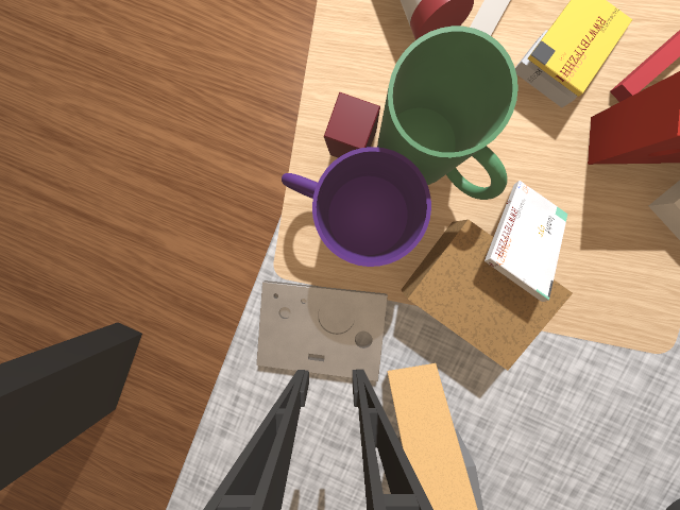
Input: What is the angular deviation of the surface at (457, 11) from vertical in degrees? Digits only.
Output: 0
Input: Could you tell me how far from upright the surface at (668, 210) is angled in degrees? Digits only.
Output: 0
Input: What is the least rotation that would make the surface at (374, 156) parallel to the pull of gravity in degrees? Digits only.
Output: 1
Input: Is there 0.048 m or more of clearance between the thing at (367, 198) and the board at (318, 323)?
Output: No.
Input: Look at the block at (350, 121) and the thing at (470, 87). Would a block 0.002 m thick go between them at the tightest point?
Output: Yes.
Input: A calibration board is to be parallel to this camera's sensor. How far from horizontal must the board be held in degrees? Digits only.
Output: 6
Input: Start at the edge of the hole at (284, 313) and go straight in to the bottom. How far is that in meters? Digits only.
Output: 0.004
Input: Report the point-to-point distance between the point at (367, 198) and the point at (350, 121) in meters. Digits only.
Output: 0.073
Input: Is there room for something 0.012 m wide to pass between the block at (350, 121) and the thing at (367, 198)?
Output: No.
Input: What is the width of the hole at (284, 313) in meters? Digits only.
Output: 0.012
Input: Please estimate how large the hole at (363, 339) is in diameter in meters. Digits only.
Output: 0.018
